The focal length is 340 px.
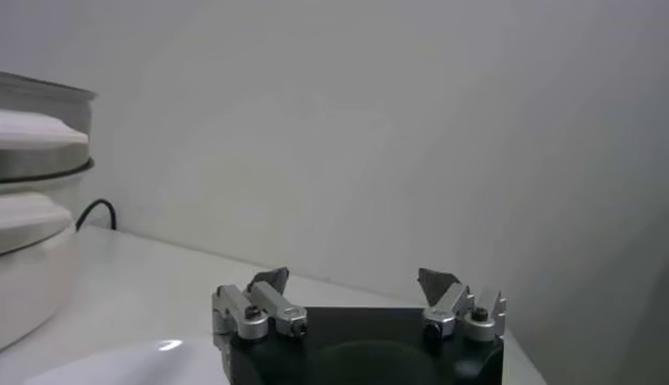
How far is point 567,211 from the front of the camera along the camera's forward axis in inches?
19.04

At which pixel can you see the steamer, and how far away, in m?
(31, 136), 0.218 m

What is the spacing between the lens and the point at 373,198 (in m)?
0.51

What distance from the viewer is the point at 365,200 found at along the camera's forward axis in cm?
51.4

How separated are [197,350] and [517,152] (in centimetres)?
46.5

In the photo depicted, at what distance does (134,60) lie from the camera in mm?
529

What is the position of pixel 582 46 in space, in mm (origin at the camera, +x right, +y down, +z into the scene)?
(325, -196, 451)

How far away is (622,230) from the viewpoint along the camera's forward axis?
1.570 feet

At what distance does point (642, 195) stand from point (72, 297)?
0.73m

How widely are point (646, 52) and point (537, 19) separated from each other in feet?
0.47

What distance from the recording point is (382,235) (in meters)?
0.52

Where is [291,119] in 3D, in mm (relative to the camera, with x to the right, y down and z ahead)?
(-70, -110, 510)

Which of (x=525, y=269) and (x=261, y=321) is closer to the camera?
(x=261, y=321)

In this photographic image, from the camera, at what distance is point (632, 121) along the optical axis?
45.7 centimetres

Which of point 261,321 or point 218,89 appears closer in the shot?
point 261,321

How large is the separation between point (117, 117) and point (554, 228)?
0.69 m

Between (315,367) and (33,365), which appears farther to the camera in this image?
(33,365)

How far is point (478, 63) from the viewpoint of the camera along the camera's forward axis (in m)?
0.47
